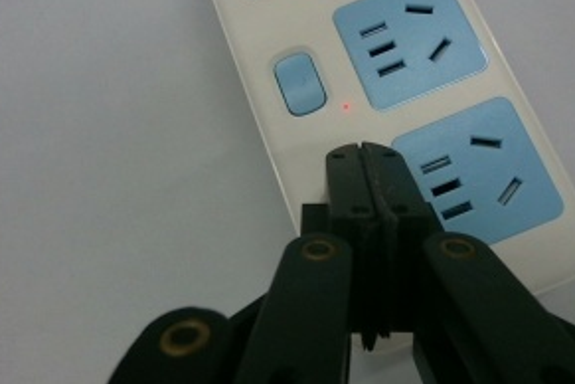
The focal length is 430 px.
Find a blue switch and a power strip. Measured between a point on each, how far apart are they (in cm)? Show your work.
Blue switch: pixel (299, 80), depth ≈ 12.2 cm
Power strip: pixel (370, 62), depth ≈ 12.1 cm
Offset across the image ≈ 2.1 cm
Depth offset = 12.2 - 12.1 = 0.1 cm
Distance = √(offset across the image² + depth offset²) = √(2.1² + 0.1²) = 2.1 cm
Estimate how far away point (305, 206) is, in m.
0.090
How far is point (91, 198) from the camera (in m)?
0.153
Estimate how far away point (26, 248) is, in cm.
15.2
